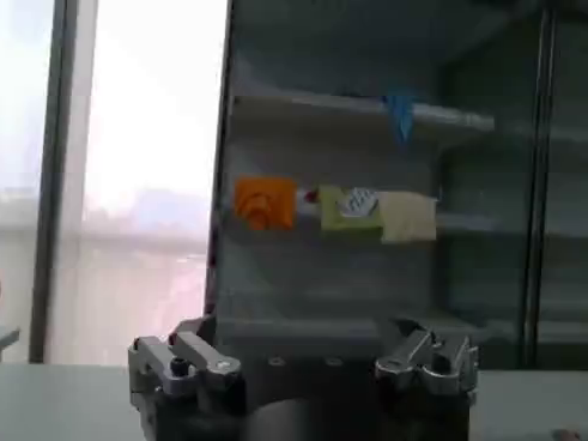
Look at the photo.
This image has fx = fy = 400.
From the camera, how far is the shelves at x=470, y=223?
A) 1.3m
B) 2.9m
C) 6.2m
A
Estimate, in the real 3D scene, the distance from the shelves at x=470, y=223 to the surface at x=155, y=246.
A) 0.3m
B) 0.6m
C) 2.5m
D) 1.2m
D
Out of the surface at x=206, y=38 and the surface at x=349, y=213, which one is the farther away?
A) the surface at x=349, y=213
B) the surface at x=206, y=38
B
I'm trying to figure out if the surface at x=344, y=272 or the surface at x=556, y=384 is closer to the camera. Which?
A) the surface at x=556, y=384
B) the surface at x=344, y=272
A
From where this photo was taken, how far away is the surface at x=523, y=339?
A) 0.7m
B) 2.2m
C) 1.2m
C
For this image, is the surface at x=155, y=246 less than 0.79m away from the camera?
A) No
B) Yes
A
